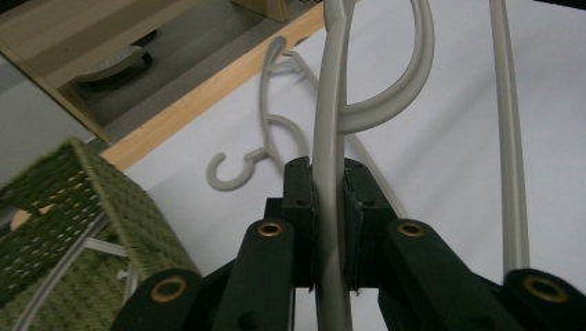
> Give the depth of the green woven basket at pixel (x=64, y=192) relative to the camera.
321 mm
